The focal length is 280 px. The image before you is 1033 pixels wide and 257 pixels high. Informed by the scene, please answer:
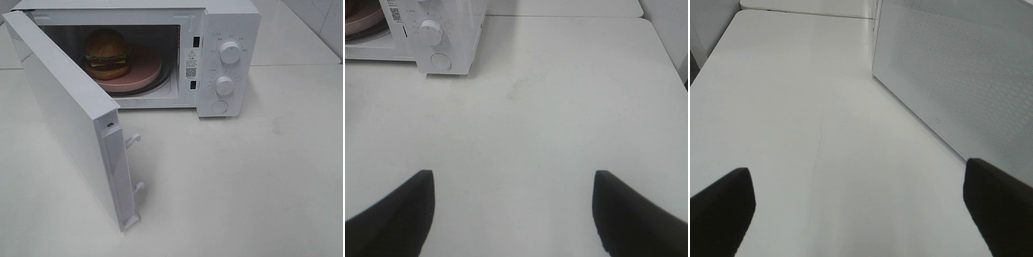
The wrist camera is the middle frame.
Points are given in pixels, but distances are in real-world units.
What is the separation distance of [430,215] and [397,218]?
3.3 centimetres

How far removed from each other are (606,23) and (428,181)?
0.668m

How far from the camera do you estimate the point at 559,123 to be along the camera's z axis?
0.467 m

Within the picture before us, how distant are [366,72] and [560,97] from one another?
0.383m

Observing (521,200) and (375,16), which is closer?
(521,200)

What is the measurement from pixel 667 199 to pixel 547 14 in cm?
50.6

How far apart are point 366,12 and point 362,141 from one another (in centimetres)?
29.1

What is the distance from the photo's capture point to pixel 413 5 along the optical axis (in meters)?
0.422

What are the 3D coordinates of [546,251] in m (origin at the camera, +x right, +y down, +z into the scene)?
(0.035, 0.145, 0.342)

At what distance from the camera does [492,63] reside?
0.571 metres

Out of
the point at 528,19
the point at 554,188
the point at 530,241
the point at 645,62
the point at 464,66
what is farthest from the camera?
the point at 528,19

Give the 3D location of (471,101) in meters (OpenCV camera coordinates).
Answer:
(-0.081, -0.049, 0.503)

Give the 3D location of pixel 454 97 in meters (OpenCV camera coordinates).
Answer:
(-0.114, -0.057, 0.510)

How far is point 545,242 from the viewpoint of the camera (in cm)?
34.8

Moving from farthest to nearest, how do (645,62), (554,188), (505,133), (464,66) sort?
1. (645,62)
2. (464,66)
3. (505,133)
4. (554,188)

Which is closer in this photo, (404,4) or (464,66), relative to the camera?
(404,4)

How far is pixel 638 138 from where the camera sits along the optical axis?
0.449 meters

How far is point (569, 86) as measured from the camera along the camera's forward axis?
1.724 ft

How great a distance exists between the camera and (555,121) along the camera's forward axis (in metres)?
0.470

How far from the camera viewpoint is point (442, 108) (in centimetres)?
49.3

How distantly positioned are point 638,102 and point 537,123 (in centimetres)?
18.6

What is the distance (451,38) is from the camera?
0.464m

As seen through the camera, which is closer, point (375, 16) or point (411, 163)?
point (411, 163)
